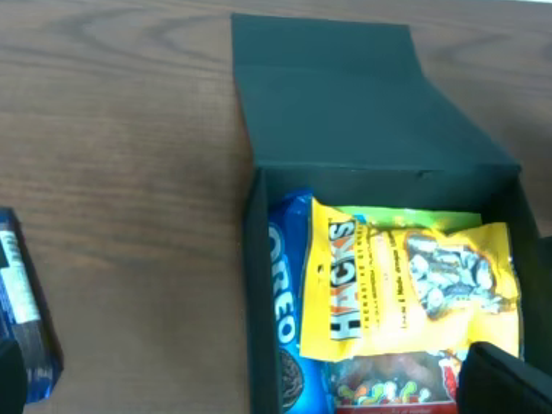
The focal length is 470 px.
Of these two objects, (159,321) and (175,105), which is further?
(175,105)

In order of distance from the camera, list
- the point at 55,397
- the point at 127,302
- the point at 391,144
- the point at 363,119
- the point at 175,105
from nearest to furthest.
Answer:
the point at 55,397, the point at 127,302, the point at 391,144, the point at 363,119, the point at 175,105

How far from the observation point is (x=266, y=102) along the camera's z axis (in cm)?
40.3

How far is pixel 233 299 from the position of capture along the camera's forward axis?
35.7 centimetres

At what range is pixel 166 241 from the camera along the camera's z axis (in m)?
0.368

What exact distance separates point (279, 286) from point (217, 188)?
0.384 ft

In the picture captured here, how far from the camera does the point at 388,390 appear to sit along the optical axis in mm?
321

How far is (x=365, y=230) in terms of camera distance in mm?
344

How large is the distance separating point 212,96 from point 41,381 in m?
0.280

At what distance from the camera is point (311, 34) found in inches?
19.90

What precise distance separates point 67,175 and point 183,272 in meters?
0.128

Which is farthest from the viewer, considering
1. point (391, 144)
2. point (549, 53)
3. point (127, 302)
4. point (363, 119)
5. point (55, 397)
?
point (549, 53)

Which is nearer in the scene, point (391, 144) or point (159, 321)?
point (159, 321)

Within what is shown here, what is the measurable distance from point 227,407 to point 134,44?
0.345 meters

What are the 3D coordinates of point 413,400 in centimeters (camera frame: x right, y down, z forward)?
(9.0, 12.8, 32.1)

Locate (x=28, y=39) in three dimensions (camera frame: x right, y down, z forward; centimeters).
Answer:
(-24.0, -16.2, 43.5)

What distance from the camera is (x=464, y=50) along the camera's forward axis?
539 mm

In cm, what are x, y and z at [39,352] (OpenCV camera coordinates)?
(-15.3, 9.4, 29.4)

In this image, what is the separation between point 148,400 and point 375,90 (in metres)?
0.334

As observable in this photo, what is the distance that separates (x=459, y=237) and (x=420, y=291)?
6.3 cm

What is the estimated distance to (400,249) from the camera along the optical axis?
334 mm

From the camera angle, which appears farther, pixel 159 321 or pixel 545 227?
pixel 545 227

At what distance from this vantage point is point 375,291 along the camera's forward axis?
319 millimetres
